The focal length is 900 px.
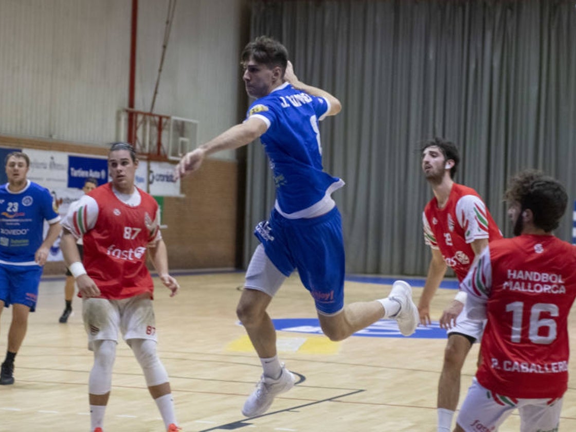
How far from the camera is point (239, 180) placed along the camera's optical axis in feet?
88.8

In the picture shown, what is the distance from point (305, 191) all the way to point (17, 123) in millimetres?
14907

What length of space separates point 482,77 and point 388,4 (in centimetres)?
342

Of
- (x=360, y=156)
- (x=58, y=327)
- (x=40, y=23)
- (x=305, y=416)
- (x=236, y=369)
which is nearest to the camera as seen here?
(x=305, y=416)

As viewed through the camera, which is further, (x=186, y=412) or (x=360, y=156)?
(x=360, y=156)

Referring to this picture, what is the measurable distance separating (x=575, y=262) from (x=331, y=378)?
198 inches

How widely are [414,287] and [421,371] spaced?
11.7 metres

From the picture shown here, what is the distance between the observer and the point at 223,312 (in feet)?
48.8

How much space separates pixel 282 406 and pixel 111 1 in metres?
16.2

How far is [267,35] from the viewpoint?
83.5 feet

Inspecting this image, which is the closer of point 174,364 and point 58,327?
point 174,364

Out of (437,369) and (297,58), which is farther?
(297,58)

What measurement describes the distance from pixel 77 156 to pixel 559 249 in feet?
58.1

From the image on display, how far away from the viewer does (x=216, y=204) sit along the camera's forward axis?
25848 millimetres

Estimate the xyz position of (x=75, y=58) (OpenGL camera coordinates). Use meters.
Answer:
(-4.87, 3.61, -20.56)

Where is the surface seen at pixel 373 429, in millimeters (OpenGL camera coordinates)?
(625, -1561, -6541)

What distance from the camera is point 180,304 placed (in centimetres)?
1598

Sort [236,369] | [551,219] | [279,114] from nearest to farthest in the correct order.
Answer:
[551,219] → [279,114] → [236,369]

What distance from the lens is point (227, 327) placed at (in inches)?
507

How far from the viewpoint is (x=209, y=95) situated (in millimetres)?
24662

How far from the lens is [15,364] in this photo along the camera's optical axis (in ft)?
30.4

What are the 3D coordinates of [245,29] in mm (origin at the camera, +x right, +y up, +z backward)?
(-1269, 5511, -26513)

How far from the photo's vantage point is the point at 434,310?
16.3 metres
